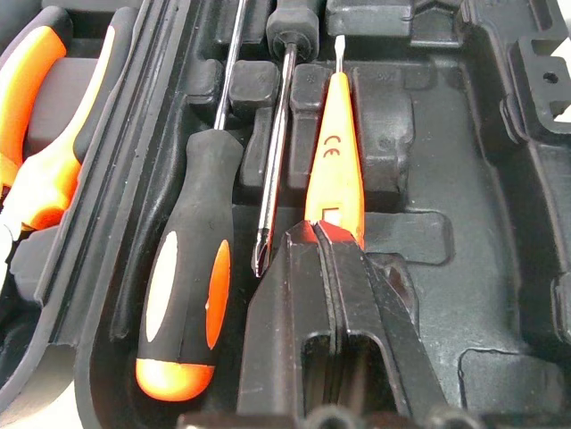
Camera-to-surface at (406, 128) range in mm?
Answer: 116 millimetres
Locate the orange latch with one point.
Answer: can't see any orange latch
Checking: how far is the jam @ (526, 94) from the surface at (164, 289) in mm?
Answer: jam not found
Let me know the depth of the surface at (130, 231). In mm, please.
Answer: 105 millimetres
